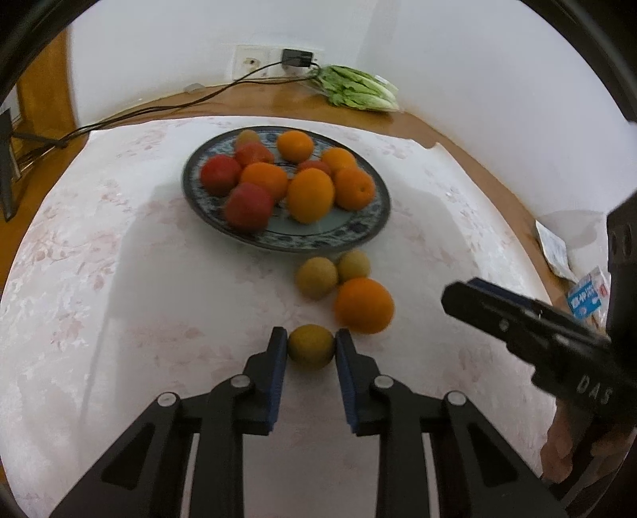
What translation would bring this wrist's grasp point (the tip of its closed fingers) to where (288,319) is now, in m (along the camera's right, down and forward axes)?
(-0.012, -0.007, 0.009)

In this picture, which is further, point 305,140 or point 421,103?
point 421,103

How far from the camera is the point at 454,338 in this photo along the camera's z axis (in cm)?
16.0

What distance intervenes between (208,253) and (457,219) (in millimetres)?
266

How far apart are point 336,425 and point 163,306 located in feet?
0.384

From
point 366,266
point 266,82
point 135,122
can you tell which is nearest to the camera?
point 366,266

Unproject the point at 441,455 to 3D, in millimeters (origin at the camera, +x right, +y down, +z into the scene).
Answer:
(42, 58, 53)

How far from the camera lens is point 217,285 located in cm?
14.0

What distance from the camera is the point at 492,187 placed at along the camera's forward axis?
41.2 centimetres

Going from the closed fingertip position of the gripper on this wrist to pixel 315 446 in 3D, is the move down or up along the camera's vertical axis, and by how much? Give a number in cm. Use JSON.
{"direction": "down", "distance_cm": 5.4}

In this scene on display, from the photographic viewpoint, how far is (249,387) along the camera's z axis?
74 millimetres

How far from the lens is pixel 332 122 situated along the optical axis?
0.336 metres

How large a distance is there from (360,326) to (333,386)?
37 millimetres

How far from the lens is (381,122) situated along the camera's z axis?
15.87 inches

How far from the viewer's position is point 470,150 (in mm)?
490

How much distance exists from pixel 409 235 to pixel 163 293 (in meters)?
0.201

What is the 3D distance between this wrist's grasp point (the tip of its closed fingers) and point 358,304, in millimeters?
32

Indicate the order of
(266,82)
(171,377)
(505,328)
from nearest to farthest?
1. (505,328)
2. (171,377)
3. (266,82)

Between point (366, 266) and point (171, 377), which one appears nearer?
point (171, 377)

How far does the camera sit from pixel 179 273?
13.7 centimetres

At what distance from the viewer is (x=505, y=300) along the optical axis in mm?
88

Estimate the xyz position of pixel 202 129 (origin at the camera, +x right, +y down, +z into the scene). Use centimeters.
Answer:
(-12.9, -17.4, 24.1)

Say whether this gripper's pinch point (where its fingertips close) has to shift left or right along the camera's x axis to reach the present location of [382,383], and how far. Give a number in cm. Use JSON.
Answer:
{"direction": "right", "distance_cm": 2.5}

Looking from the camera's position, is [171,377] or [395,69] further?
[395,69]

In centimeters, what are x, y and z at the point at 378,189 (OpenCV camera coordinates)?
(6.4, -7.7, 21.1)

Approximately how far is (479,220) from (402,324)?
0.220 meters

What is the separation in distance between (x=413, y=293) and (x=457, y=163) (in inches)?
13.17
